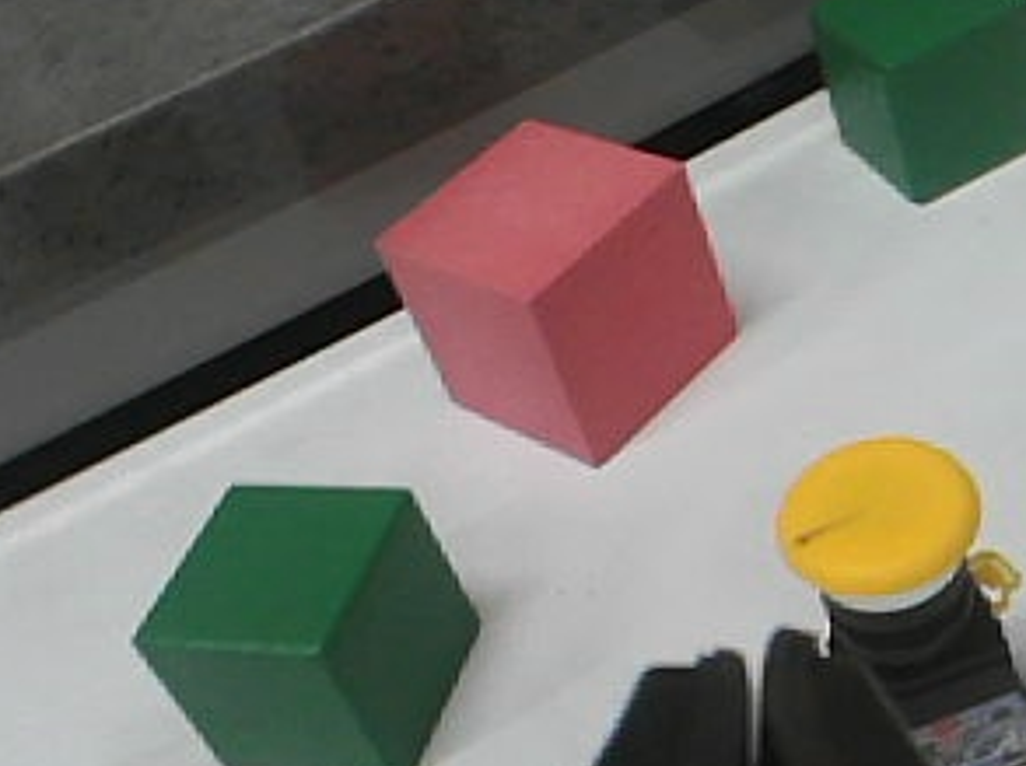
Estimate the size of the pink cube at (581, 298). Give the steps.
True size ≈ 8.1 cm
Endpoints: (473, 165), (665, 402)
Size in the image = √((665 - 473)² + (402 - 165)²) = 305 px
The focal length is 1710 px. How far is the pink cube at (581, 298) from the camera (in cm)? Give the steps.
Distance = focal length × true size / size in the image = 1710 × 8.1 / 305 = 45.4 cm
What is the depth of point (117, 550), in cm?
47.1
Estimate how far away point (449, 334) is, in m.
0.452
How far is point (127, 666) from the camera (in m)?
0.437
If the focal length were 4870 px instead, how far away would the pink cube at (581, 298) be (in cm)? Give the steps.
Distance = focal length × true size / size in the image = 4870 × 8.1 / 305 = 129.3 cm
